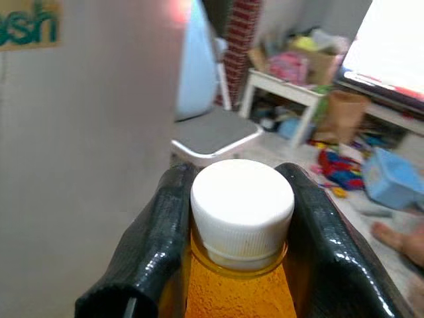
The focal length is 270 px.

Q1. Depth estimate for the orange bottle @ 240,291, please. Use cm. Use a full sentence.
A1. The z-distance from the camera to the orange bottle @ 240,291 is 7.4cm.

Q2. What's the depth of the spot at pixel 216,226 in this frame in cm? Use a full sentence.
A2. Looking through the camera, the spot at pixel 216,226 is about 6.6cm away.

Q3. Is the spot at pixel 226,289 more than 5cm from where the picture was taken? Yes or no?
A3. yes

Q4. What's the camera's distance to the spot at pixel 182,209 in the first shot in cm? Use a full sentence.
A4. The distance from the camera to the spot at pixel 182,209 in the first shot is 6.7cm.

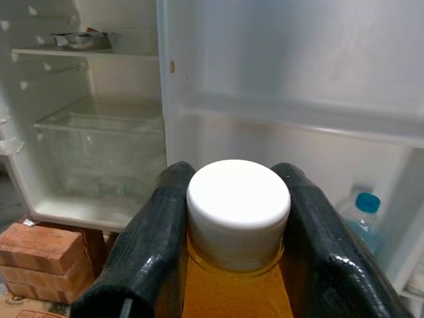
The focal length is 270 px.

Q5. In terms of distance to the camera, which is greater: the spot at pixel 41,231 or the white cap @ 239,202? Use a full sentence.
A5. Given the spot at pixel 41,231 and the white cap @ 239,202, the farther one from the lens is the spot at pixel 41,231.

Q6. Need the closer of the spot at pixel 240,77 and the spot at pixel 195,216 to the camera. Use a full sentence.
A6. Between the spot at pixel 240,77 and the spot at pixel 195,216, the one closer to the camera is the spot at pixel 195,216.

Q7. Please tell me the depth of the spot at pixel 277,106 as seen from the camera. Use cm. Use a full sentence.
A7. The image puts the spot at pixel 277,106 at a depth of 34.9cm.

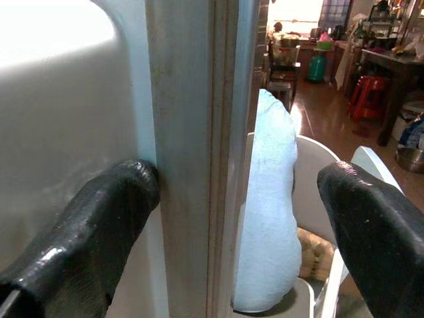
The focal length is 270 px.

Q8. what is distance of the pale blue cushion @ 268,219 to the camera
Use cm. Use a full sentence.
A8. Looking through the camera, the pale blue cushion @ 268,219 is about 48.5cm away.

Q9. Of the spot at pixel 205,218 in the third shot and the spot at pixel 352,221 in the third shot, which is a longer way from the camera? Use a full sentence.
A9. Of the spot at pixel 205,218 in the third shot and the spot at pixel 352,221 in the third shot, the camera is farther from the spot at pixel 205,218 in the third shot.

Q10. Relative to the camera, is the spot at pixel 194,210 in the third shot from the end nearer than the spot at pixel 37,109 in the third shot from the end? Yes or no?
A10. yes

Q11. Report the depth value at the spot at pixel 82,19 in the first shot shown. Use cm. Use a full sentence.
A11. The camera sees the spot at pixel 82,19 in the first shot shown at a depth of 28.7cm.

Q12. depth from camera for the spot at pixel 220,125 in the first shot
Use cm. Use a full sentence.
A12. The range from the camera to the spot at pixel 220,125 in the first shot is 99.8cm.

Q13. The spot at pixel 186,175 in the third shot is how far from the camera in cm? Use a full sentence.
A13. From the lens, the spot at pixel 186,175 in the third shot is about 9.6cm away.

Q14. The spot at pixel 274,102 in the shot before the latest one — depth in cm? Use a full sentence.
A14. The image puts the spot at pixel 274,102 in the shot before the latest one at a depth of 35.9cm.

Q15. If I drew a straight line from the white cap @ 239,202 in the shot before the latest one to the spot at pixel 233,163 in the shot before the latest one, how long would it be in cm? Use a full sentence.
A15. The actual distance between the white cap @ 239,202 in the shot before the latest one and the spot at pixel 233,163 in the shot before the latest one is close to 1.7cm.

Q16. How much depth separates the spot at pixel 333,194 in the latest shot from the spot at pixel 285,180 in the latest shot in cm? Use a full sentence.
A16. Taking the spot at pixel 333,194 in the latest shot as the reference, the spot at pixel 285,180 in the latest shot is farther away by 39.7cm.

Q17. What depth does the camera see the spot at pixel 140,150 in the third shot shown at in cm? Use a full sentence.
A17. The spot at pixel 140,150 in the third shot shown lies at roughly 10.0cm from the camera.

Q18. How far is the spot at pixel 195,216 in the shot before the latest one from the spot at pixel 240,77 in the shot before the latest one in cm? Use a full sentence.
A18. The estimated distance from the spot at pixel 240,77 in the shot before the latest one to the spot at pixel 195,216 in the shot before the latest one is 32.9cm.

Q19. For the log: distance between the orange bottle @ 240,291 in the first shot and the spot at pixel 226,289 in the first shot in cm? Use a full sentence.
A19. In the real scene, the orange bottle @ 240,291 in the first shot and the spot at pixel 226,289 in the first shot are separated by 0.4cm, point to point.

